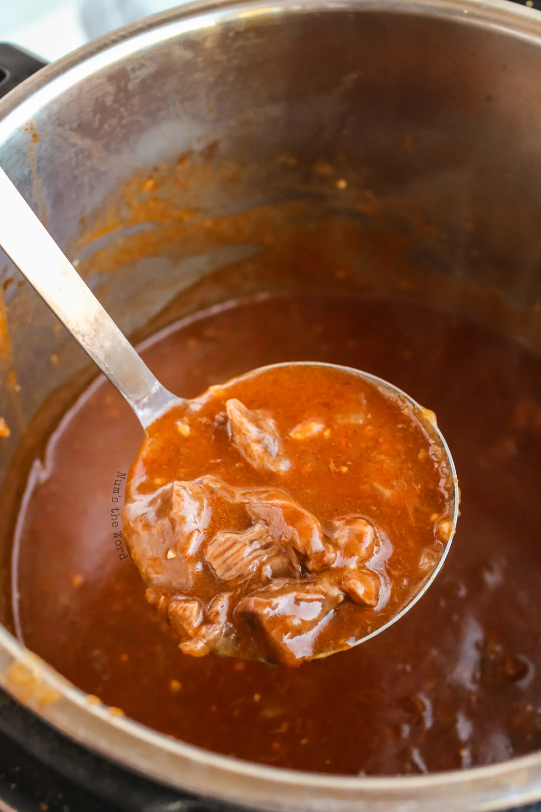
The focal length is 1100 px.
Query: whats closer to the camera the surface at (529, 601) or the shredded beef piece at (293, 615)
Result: the shredded beef piece at (293, 615)
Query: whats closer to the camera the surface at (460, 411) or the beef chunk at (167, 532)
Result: the beef chunk at (167, 532)
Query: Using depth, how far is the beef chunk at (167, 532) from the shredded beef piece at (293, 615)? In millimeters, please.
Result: 43mm
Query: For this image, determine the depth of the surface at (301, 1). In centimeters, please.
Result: 34.5cm
